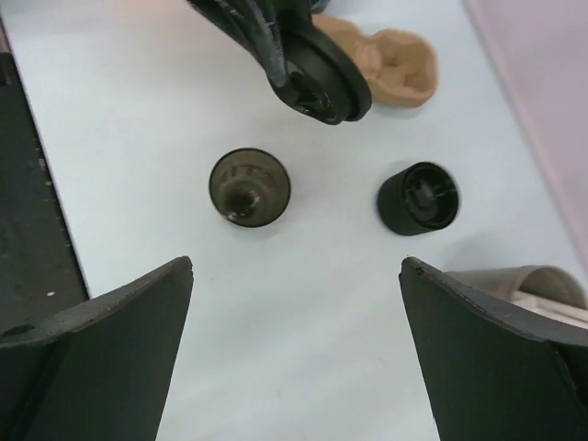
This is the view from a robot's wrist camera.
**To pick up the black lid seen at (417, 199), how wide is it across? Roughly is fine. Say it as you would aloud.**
four inches

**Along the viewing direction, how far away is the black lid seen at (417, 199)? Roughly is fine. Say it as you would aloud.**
eighteen inches

